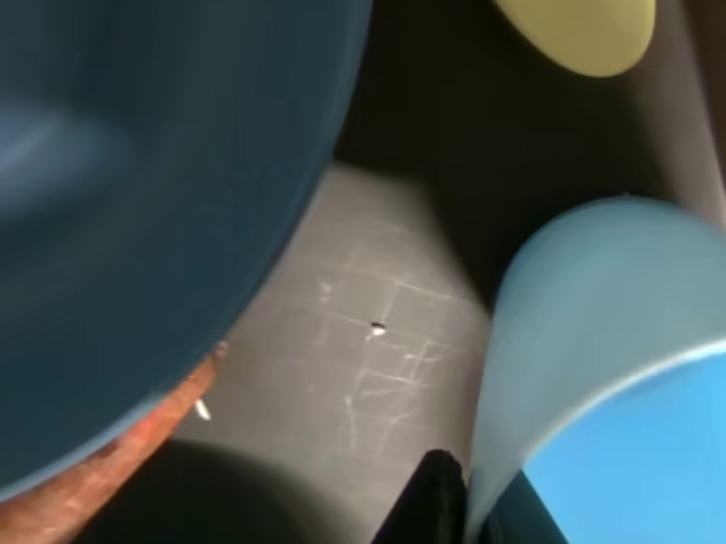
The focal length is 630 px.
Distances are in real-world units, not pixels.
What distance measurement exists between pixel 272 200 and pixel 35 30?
0.07 meters

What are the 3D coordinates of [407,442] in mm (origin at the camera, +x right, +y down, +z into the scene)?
(12, 45, 168)

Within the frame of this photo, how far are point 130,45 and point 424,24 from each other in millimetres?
55

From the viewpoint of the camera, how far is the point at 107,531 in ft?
0.57

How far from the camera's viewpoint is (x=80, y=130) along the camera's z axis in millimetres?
130

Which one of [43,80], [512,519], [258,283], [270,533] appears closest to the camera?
[512,519]

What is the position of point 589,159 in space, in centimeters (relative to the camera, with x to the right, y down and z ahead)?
(5.2, -2.6, 13.8)

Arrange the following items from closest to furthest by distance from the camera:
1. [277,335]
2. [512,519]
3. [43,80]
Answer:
[512,519] → [43,80] → [277,335]

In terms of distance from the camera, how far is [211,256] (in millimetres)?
101

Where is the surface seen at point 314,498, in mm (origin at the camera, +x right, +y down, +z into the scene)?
(-12, 61, 174)

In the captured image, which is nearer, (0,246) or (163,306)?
(163,306)

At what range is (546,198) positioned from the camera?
0.466 ft

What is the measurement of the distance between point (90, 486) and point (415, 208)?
0.09 metres

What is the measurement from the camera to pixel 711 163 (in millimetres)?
139

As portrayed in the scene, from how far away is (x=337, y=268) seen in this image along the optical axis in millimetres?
147

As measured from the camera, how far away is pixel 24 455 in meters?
0.11

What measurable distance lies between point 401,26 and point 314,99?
5.0 centimetres

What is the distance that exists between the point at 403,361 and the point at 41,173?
0.09 m

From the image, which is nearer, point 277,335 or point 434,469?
point 434,469

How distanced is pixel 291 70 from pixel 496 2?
2.15 inches

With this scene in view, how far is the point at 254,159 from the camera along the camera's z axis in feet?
0.32

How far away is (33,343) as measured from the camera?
12.1 cm

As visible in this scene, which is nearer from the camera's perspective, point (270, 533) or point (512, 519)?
point (512, 519)
